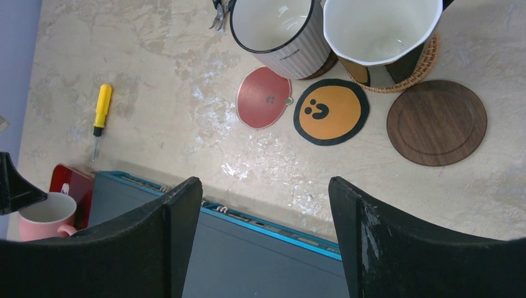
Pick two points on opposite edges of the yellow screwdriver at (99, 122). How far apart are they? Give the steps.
True span: about 15.4 cm
Edges: (91, 161), (107, 84)
Apparent span = sqrt((107 - 91)^2 + (161 - 84)^2) = 79 px
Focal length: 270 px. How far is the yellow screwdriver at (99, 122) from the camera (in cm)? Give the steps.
Distance from the camera = focal length * true span / apparent span = 270 * 15.4 / 79 = 52.6 cm
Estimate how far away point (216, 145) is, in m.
0.40
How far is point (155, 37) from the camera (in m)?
0.47
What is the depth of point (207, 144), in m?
0.41
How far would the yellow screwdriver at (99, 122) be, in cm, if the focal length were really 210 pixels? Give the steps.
Distance from the camera = focal length * true span / apparent span = 210 * 15.4 / 79 = 40.9 cm
